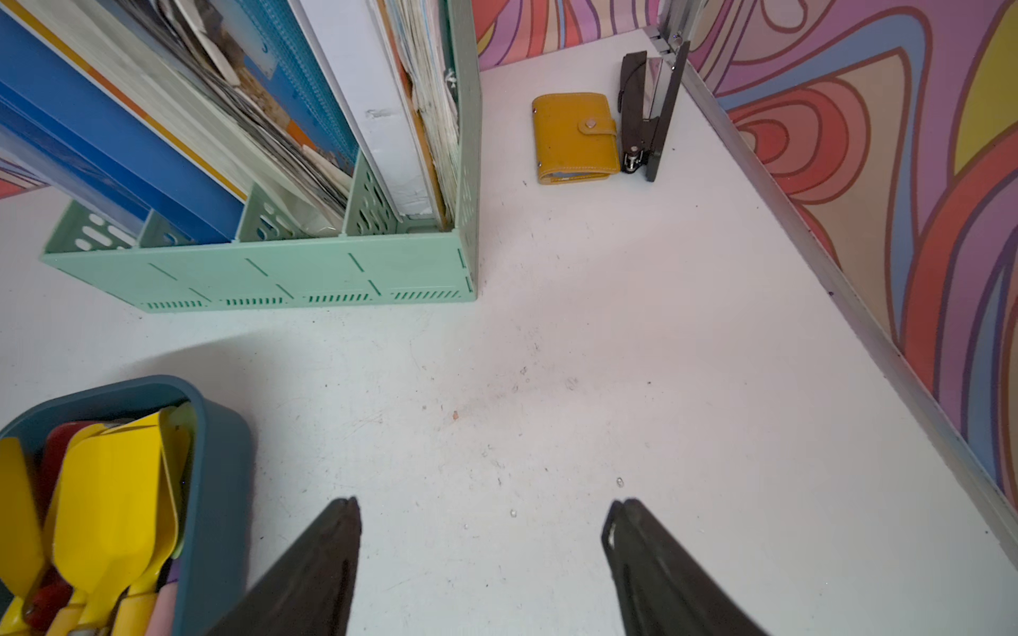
I need the width of the mustard-yellow wallet at (574, 124). [millimetres] Tell me briefly.
It measures about 84 millimetres.
